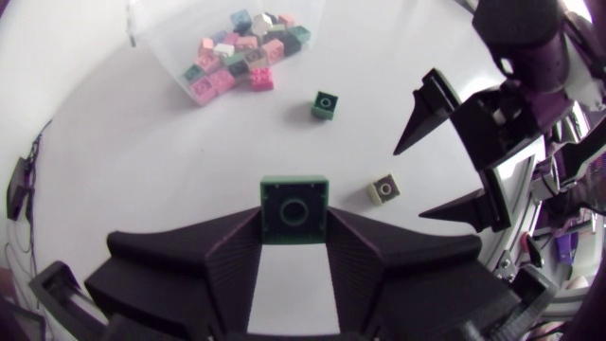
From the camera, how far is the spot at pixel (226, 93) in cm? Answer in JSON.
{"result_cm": 32.1}
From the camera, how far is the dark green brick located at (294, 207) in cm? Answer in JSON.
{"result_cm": 10.4}
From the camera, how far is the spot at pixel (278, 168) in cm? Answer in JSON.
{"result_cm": 27.7}
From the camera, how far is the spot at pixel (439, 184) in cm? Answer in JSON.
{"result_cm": 26.7}
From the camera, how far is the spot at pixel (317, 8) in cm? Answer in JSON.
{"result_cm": 26.7}
